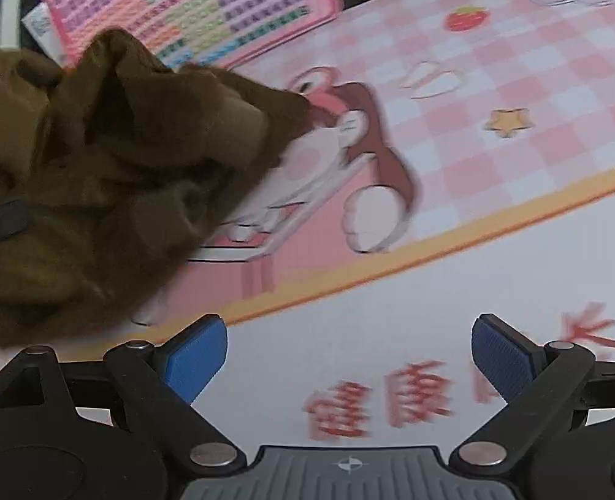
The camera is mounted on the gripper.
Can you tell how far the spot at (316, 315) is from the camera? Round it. It's about 23 centimetres away.
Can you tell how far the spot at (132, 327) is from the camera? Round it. It's about 29 centimetres away.
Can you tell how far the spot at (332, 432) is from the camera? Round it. It's about 19 centimetres away.
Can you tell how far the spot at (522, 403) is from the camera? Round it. It's about 7 centimetres away.
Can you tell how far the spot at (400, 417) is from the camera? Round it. It's about 18 centimetres away.
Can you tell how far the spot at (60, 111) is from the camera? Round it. It's about 22 centimetres away.
